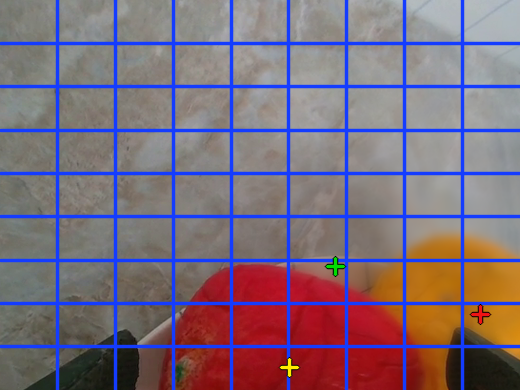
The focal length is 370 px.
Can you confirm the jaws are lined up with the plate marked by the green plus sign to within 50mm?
yep

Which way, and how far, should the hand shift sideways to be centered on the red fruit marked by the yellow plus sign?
left by 1mm

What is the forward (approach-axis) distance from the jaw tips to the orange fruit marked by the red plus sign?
approx. 14mm

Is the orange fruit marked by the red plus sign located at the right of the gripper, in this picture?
yep

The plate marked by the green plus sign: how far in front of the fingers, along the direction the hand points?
approx. 55mm

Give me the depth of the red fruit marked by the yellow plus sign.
approx. 75mm

